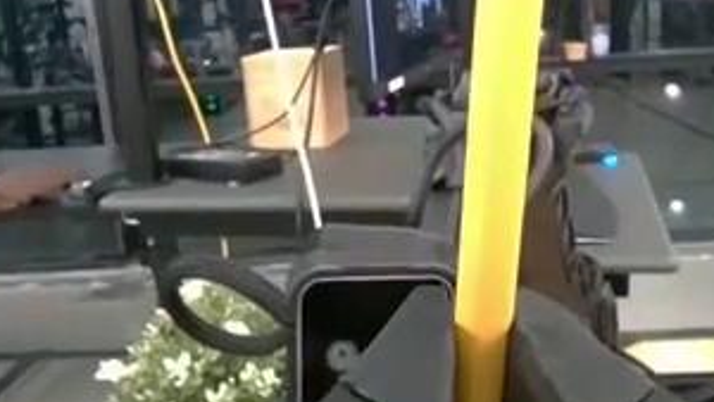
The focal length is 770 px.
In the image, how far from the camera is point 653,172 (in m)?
3.468

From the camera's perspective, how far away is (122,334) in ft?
9.721

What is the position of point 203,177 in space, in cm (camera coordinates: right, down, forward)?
(-22.3, -3.5, 114.5)

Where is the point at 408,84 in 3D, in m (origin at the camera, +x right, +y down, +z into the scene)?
(0.069, -0.154, 1.013)

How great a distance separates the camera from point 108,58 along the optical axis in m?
1.152

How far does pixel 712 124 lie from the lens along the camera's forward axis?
11.121ft

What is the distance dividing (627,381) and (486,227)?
2.3cm

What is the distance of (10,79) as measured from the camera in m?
3.482

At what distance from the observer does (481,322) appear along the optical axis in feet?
0.292

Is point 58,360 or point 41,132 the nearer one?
point 58,360

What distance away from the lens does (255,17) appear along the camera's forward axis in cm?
323.8

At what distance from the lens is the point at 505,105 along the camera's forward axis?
0.270 feet

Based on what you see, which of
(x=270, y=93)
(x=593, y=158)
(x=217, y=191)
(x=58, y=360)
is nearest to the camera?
(x=217, y=191)

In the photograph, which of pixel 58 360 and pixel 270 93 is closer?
pixel 270 93

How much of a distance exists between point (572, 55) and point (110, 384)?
3.174m

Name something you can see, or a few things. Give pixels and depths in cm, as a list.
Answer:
- wooden pencil (489, 227): 8.6 cm

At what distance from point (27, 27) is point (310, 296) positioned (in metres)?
3.614

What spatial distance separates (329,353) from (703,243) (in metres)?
3.653
